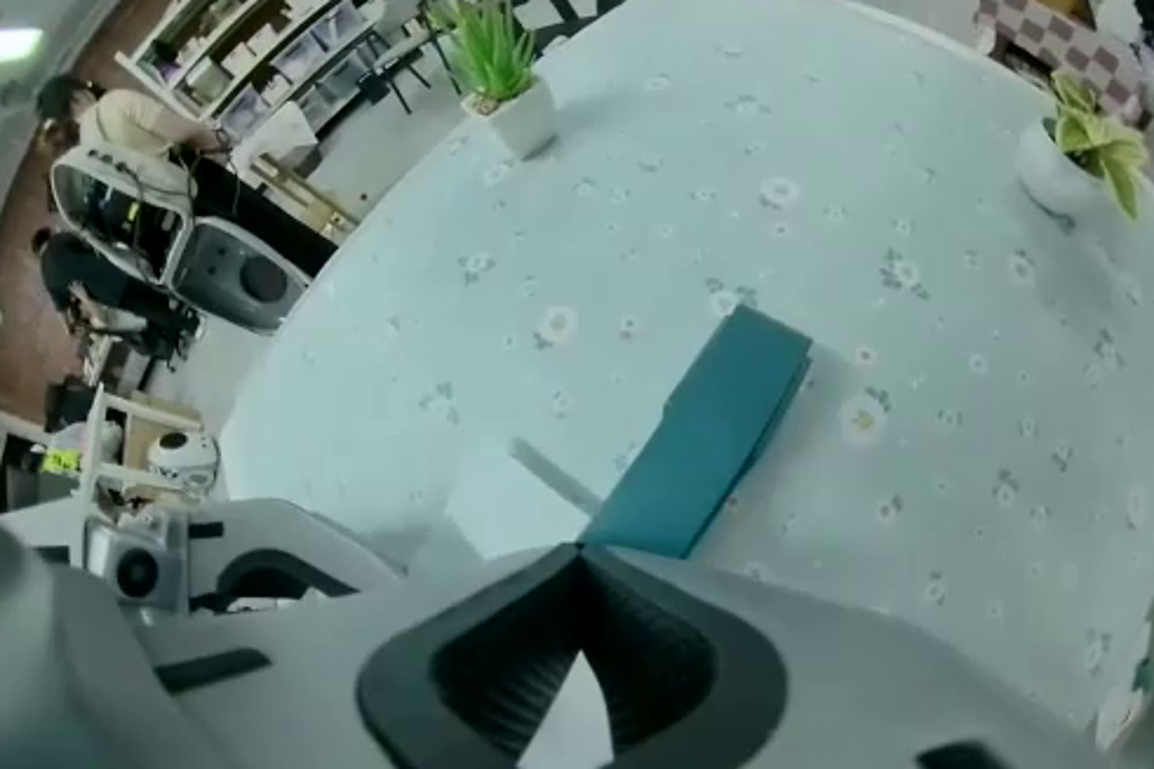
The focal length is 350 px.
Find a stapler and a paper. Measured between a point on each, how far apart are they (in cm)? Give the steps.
Stapler: pixel (710, 429), depth ≈ 10.7 cm
Paper: pixel (494, 499), depth ≈ 16.3 cm
Gap in the image plane ≈ 9.4 cm
Depth gap = 16.3 − 10.7 = 5.6 cm
Total distance = √(gap in the image plane² + depth gap²) = √(9.4² + 5.6²) = 10.9 cm
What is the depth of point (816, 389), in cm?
13.6
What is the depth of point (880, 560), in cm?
10.7
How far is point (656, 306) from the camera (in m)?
0.171
